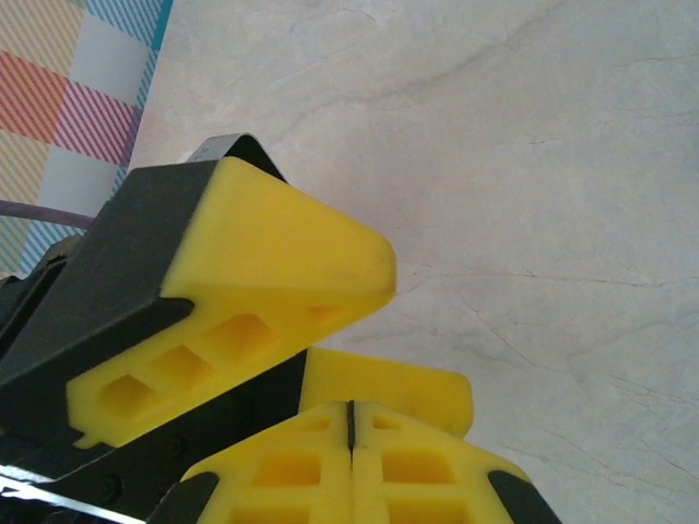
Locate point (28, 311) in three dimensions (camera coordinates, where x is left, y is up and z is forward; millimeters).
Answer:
(68, -10, 91)

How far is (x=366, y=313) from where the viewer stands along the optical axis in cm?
7.6

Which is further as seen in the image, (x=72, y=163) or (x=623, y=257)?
(x=72, y=163)

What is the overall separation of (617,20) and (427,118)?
0.120 m

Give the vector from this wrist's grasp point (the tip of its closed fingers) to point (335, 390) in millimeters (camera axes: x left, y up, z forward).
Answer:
(4, -6, 47)

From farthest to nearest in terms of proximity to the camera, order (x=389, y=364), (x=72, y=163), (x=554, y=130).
(x=72, y=163) > (x=554, y=130) > (x=389, y=364)

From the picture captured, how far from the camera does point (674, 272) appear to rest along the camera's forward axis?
0.684 ft

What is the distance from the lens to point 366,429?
7.7 cm

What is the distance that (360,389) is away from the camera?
136 mm

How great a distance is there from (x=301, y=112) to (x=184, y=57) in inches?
9.56

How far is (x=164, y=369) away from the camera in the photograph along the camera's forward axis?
0.073 meters

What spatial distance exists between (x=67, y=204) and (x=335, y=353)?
0.588 m

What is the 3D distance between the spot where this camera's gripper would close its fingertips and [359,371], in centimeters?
4.8

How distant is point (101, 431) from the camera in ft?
0.251

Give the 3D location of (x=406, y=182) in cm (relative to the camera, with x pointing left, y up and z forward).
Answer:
(-4.5, 5.8, 30.8)

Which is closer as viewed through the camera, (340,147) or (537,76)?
(537,76)

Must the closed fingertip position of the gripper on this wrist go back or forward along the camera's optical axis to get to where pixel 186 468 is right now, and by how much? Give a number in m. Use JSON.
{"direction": "forward", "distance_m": 0.027}

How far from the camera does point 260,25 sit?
438 millimetres

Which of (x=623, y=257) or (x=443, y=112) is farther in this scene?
(x=443, y=112)

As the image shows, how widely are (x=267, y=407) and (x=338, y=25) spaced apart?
341 mm

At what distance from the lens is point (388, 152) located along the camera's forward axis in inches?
12.63

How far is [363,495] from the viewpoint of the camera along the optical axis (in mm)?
59

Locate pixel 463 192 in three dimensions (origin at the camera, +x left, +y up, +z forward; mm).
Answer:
(-78, 46, 281)

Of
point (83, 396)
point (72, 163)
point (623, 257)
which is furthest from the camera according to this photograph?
point (72, 163)

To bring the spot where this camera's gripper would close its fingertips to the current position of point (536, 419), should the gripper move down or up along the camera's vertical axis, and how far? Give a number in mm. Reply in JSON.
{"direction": "down", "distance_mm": 52}

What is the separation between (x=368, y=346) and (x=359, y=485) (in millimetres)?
251

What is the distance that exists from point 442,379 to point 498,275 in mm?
151
